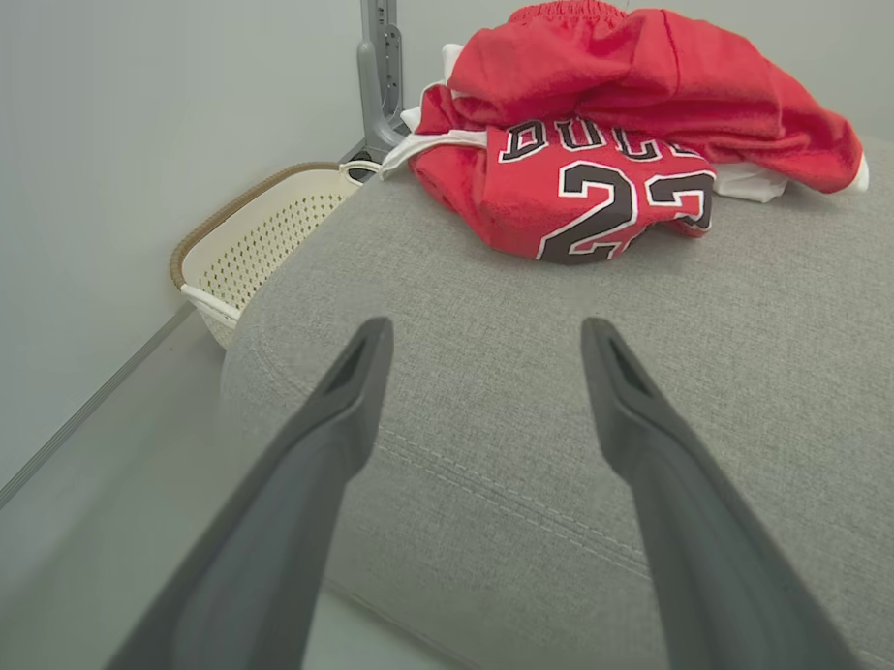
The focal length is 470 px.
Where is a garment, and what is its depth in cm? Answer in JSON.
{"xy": [616, 128], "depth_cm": 29.2}
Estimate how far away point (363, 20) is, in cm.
78.4
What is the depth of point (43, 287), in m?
0.411
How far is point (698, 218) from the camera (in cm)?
24.3
